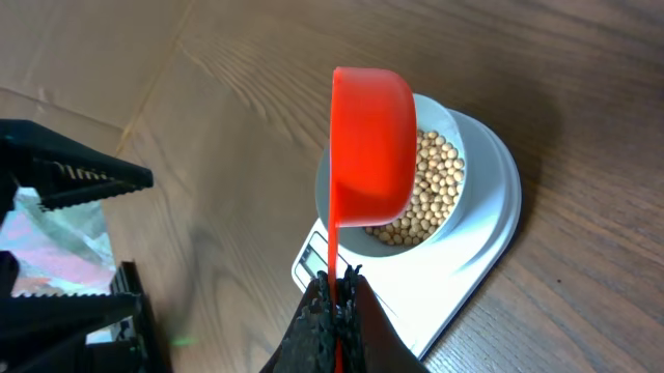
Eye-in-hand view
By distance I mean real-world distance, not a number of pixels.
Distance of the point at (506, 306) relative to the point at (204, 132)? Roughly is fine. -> 529 millimeters
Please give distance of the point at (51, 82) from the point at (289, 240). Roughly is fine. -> 718 millimeters
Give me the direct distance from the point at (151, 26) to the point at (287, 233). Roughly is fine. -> 682 millimeters
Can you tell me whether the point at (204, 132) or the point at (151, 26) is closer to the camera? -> The point at (204, 132)
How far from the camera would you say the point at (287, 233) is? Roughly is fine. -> 398 millimeters
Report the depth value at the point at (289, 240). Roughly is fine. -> 394 millimeters
